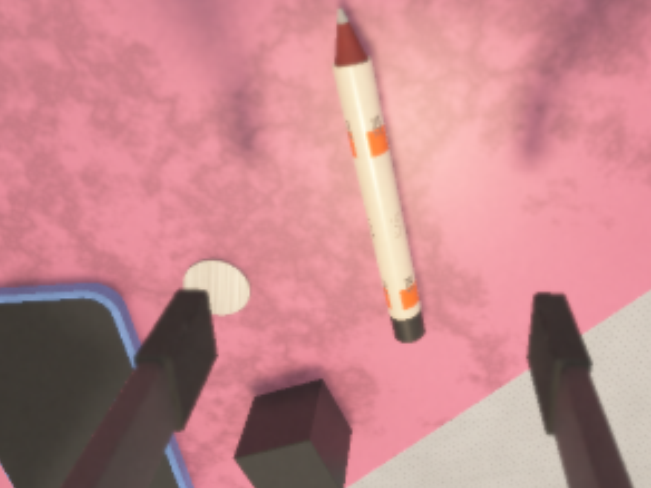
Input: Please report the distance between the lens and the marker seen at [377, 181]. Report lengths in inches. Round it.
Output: 7
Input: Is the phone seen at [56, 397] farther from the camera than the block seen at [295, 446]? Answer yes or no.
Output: yes
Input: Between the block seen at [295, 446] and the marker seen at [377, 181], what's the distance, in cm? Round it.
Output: 10
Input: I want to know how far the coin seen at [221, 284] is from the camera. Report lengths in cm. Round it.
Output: 23
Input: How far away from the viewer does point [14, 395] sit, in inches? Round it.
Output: 11
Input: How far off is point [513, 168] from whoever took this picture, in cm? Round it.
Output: 19
